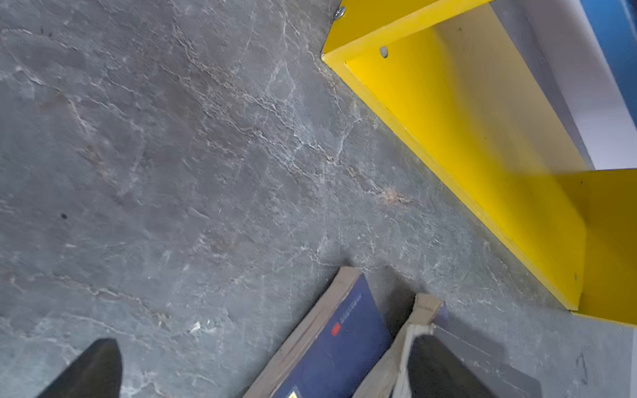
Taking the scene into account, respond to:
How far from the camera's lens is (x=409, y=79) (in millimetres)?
295

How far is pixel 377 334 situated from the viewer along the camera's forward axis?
0.262 m

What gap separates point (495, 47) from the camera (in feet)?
1.330

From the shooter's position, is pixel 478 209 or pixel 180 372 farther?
pixel 478 209

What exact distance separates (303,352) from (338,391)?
41mm

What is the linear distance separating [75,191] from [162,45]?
0.080m

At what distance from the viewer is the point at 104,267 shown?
152mm

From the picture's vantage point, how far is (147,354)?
167mm

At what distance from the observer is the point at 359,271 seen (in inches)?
9.75

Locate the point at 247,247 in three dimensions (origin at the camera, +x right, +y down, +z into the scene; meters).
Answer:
(-0.041, 0.025, 0.205)

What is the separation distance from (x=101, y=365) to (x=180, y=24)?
0.514 feet

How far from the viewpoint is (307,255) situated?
0.236m

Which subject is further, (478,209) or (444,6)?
(478,209)

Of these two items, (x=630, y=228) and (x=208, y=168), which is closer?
(x=208, y=168)

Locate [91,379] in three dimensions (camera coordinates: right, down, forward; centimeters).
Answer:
(-5.1, 3.8, 7.7)

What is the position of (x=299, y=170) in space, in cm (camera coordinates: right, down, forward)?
(-1.3, -1.8, 23.2)

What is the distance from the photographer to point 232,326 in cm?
19.8

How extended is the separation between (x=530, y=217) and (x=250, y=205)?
362 mm

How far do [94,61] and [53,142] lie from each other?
40 millimetres

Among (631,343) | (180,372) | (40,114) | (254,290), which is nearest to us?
(40,114)

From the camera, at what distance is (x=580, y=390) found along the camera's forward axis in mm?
566

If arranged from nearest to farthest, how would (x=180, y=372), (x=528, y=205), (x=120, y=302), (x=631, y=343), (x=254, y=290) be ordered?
(x=120, y=302), (x=180, y=372), (x=254, y=290), (x=528, y=205), (x=631, y=343)

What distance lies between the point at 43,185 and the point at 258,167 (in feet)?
0.361
